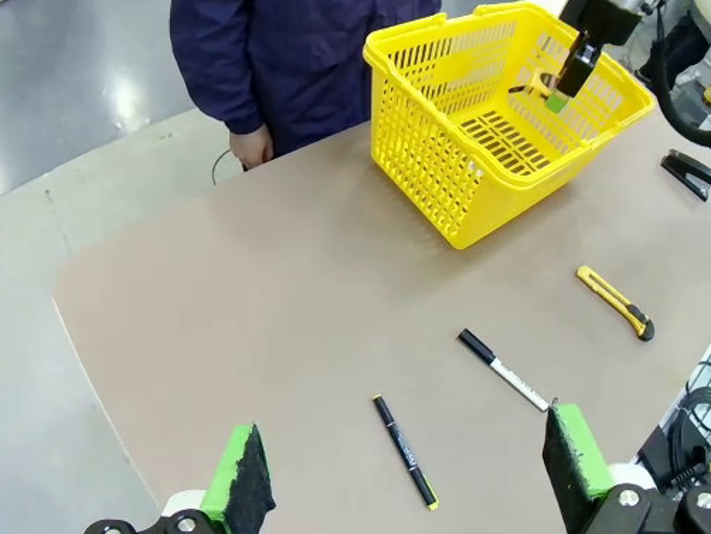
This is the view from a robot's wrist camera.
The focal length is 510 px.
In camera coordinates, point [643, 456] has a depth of seventy centimetres.
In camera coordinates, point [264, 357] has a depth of fifty-four centimetres.
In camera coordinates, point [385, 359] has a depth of fifty-six centimetres.
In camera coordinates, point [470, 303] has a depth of sixty-two centimetres.
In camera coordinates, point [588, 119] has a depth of seventy-one centimetres.
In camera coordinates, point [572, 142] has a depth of seventy-four centimetres.
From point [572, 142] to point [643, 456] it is fifty-two centimetres.
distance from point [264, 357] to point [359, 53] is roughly fifty centimetres
